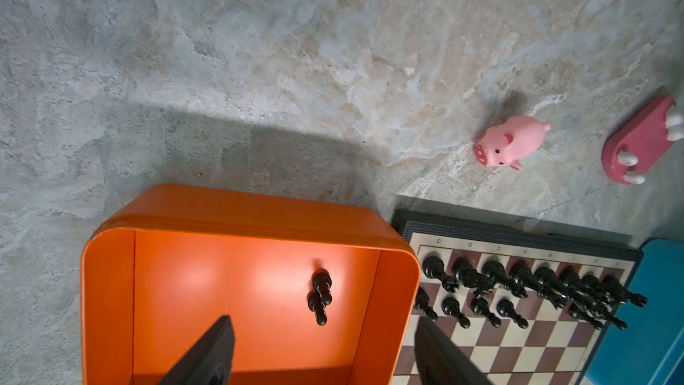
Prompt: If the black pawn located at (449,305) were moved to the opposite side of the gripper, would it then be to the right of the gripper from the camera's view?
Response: no

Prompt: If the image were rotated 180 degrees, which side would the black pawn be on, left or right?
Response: left

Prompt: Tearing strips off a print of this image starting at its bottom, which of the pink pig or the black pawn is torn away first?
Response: the black pawn

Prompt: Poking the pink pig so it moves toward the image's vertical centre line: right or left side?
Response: right

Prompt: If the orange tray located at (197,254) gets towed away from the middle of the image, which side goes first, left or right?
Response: left

